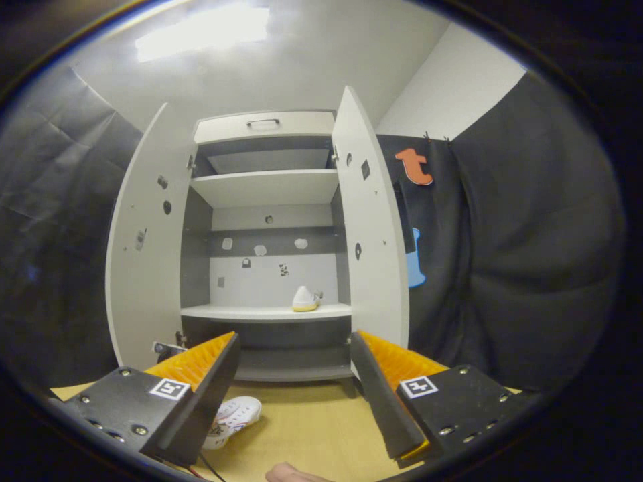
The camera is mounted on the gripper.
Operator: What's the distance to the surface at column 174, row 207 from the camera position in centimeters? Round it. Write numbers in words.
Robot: Forty-six centimetres
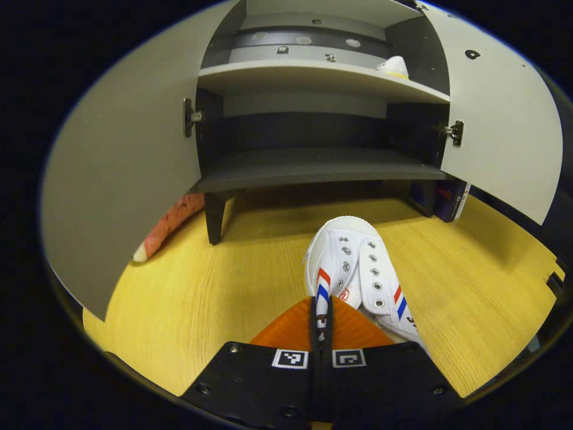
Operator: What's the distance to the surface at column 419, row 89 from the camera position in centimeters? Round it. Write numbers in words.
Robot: Twenty centimetres
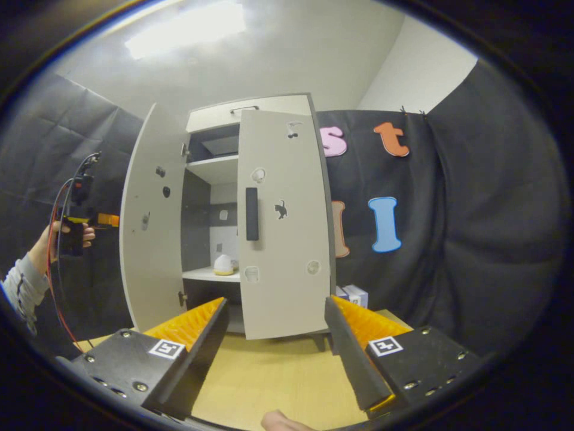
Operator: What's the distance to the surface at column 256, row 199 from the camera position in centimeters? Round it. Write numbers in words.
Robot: Forty-nine centimetres
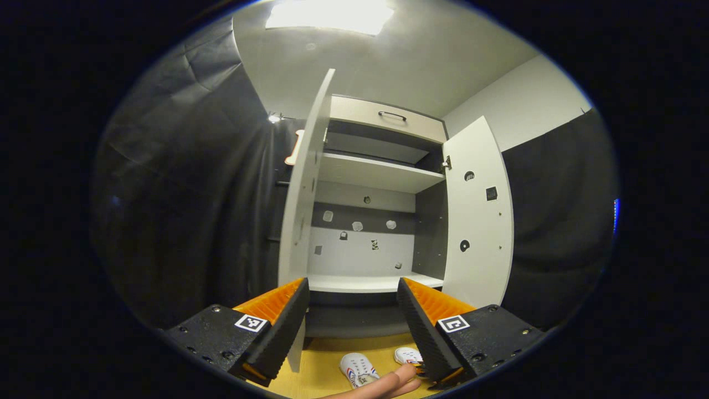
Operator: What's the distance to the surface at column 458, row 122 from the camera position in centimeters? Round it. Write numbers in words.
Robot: One hundred seventy centimetres
